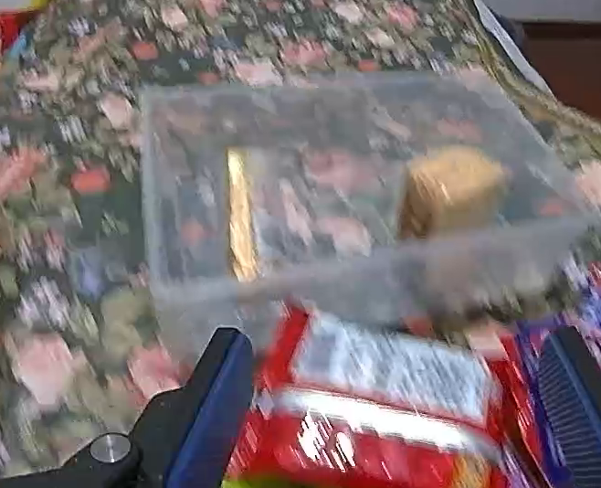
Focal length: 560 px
<question>Let me check the distance from the gold bar seen at (240, 207) to the surface at (75, 302). Use cm. No need to be exact. Digits only. Don't guess: give 'absent' if it isn't shown.</question>
<answer>12</answer>
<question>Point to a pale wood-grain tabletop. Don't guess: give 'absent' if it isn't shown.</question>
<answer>absent</answer>
<question>Any idea how far the surface at (296, 398) is from the surface at (21, 14)? Use cm. No need to be exact. Digits only.</question>
<answer>97</answer>
<question>distance from camera to the surface at (505, 273)? Use cm. No need to be exact. Digits only.</question>
<answer>32</answer>
